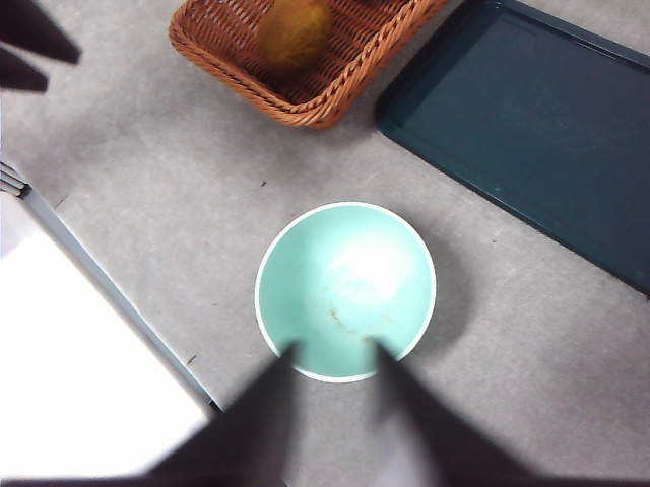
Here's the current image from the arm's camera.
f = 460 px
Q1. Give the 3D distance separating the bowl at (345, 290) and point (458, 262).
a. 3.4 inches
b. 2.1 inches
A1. a

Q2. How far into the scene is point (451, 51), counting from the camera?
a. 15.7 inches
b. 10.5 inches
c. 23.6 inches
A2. a

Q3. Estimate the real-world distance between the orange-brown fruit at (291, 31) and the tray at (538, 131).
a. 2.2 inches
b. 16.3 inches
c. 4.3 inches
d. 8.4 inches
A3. d

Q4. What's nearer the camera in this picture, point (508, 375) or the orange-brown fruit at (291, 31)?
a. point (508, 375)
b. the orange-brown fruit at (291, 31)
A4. a

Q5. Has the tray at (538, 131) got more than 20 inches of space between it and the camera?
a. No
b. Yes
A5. a

